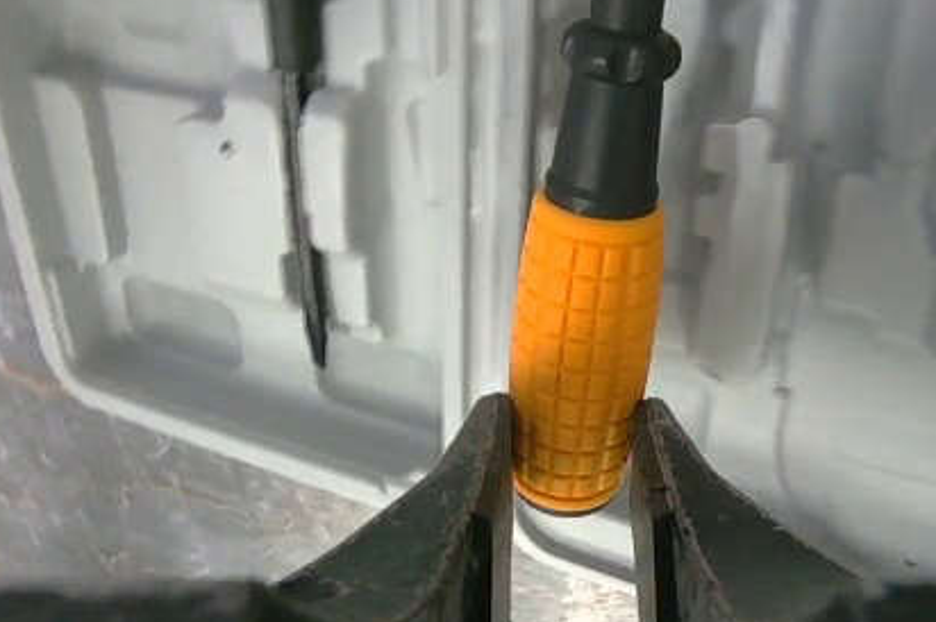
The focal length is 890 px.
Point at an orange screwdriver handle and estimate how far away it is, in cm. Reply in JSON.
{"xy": [587, 298], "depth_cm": 12.7}
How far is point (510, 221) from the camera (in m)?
0.160
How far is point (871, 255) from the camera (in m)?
0.142
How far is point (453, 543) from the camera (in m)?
0.086
